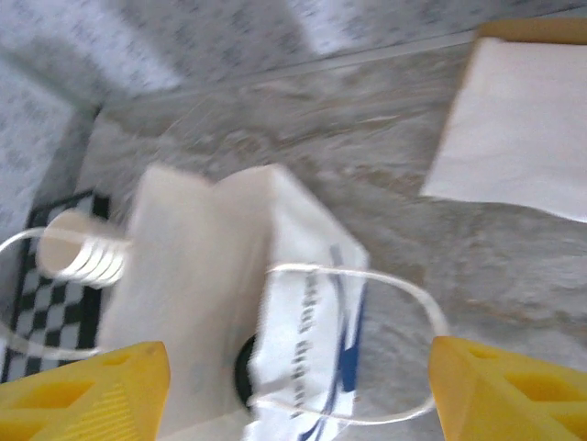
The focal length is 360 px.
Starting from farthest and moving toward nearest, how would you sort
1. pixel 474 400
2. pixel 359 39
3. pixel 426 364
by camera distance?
1. pixel 359 39
2. pixel 426 364
3. pixel 474 400

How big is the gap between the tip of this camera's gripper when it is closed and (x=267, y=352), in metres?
0.124

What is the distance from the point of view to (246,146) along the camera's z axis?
630 millimetres

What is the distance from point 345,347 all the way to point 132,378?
0.339 meters

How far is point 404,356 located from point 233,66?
1.914ft

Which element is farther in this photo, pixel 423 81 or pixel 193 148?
pixel 193 148

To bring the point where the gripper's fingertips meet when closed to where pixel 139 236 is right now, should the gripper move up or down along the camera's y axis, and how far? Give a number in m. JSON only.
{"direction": "up", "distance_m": 0.024}

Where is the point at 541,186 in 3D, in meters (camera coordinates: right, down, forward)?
(0.254, -0.036, 0.365)

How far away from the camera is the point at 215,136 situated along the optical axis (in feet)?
2.190

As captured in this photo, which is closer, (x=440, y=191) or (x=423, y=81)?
(x=440, y=191)

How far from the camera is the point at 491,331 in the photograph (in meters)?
0.408

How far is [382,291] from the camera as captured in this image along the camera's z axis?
46.8 centimetres

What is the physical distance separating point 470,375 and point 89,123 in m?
1.002

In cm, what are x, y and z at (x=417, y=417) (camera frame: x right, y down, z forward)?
(14.2, 22.7, 41.0)

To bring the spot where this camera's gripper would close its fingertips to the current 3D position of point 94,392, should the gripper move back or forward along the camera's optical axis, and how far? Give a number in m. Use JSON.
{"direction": "back", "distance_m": 0.028}

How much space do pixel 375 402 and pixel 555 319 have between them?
0.223 meters

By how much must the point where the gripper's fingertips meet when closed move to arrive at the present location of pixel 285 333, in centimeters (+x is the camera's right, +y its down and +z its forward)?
(-0.7, 3.8, 13.8)

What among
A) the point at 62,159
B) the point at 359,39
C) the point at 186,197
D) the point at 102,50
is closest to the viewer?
the point at 186,197

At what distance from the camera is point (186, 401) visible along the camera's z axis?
323mm

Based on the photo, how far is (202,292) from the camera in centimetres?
34.5

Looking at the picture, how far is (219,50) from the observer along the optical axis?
64.9 centimetres

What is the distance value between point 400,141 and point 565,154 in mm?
199

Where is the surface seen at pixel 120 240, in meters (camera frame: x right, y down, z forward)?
(-0.251, 0.028, 0.513)

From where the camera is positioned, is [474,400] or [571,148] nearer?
[474,400]

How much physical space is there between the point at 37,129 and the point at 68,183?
0.130 metres

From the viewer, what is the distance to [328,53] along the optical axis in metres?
0.631

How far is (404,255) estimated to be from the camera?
471mm
